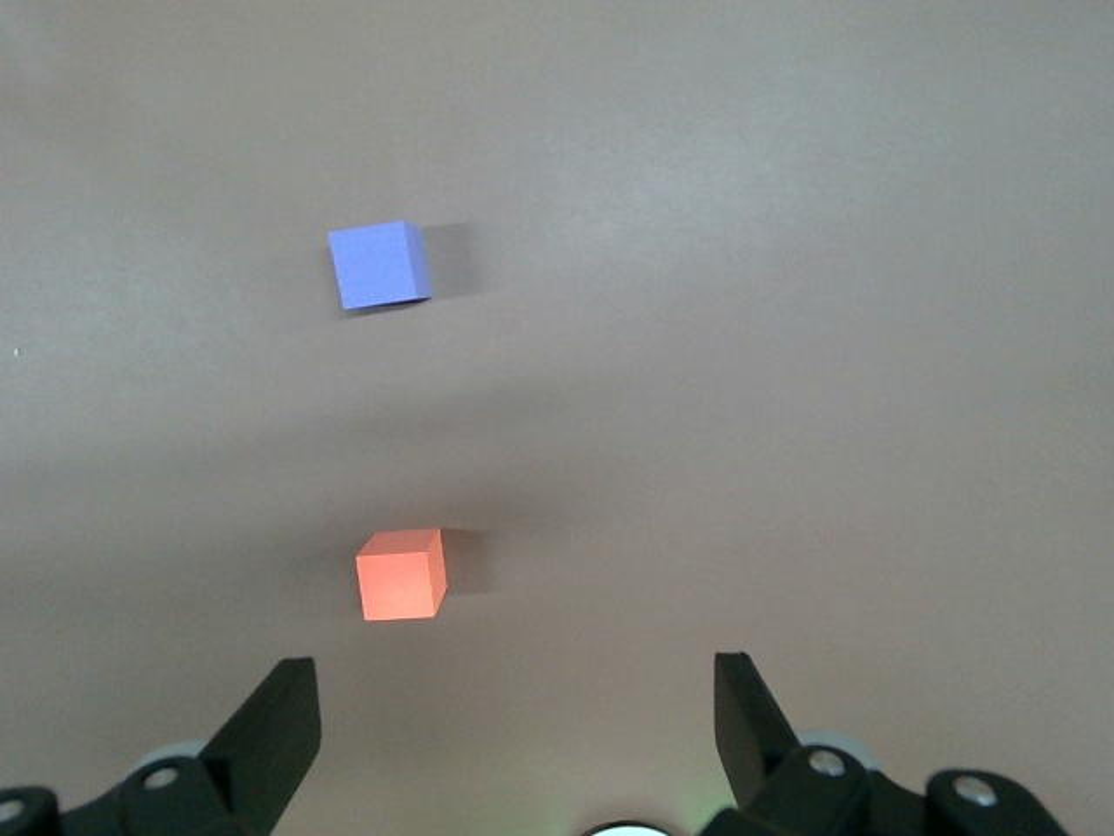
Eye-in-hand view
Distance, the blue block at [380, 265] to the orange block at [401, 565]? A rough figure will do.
Roughly 248 mm in a straight line.
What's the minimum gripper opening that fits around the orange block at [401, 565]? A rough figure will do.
Maybe 73 mm.
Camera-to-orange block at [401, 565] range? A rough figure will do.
Around 572 mm.
